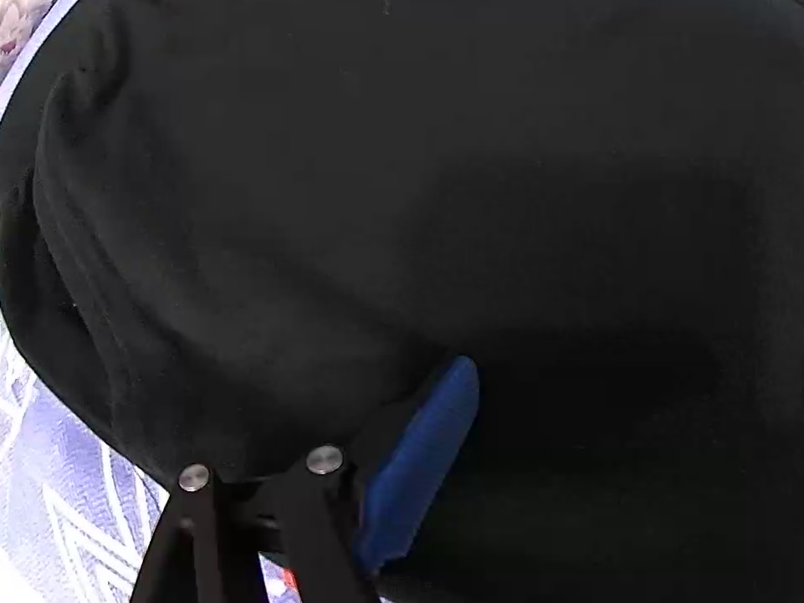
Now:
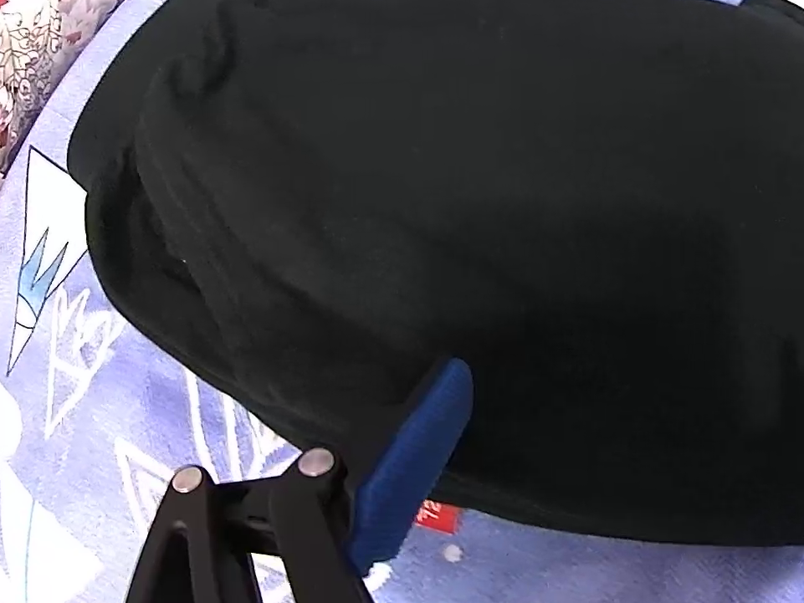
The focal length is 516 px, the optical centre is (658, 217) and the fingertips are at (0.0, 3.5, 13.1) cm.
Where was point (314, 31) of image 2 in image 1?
[205, 27]
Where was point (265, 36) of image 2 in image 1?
[156, 35]
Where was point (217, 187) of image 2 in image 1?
[101, 216]
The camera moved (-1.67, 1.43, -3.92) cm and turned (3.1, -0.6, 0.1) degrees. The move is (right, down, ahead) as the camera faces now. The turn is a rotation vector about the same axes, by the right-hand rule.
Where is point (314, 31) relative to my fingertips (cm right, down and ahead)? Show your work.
Match in image 1: (205, 27)
Lens distortion: too large to triangulate
Depth: about 15.2 cm
Right of the camera: about -12.9 cm
Down from the camera: about -6.9 cm
From the fingertips = (right, down, depth) - fingertips = (-12.9, -6.9, 15.2) - (0.0, 3.5, 13.1) = (-12.9, -10.4, 2.1) cm
If I closed now, would that point be between the fingertips? no
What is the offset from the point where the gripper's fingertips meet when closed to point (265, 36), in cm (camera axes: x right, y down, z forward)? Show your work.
Match in image 1: (156, 35)
Lens distortion: too large to triangulate
Depth: about 14.3 cm
Right of the camera: about -14.7 cm
Down from the camera: about -6.8 cm
From the fingertips = (right, down, depth) - fingertips = (-14.7, -6.8, 14.3) - (0.0, 3.5, 13.1) = (-14.7, -10.3, 1.2) cm
If I closed now, would that point be between the fingertips? no
